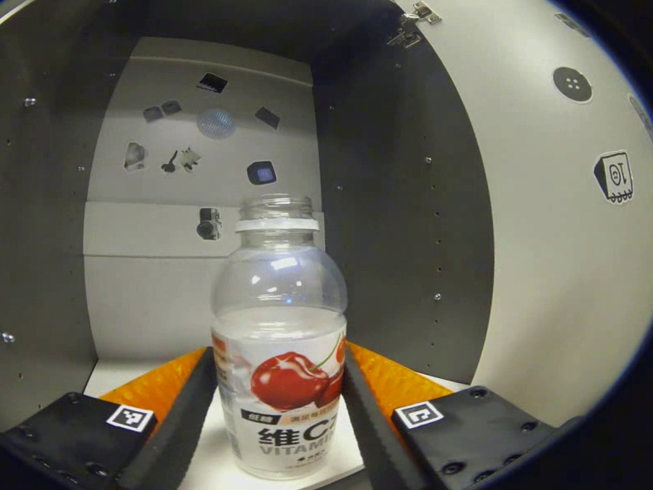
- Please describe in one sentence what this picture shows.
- A gripper with black and orange fingers is positioned around a clear, uncapped plastic bottle with a printed label, inside a compartment with dark side panels and stickers on its pale surfaces.
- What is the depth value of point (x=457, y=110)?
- 0.216 m
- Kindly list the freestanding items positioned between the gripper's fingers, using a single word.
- Bottle
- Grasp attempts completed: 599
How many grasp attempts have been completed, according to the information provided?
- A total of 599 grasp attempts have been completed.
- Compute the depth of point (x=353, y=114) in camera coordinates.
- 0.355 m
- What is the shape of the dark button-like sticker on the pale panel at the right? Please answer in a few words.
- Round, like a disc
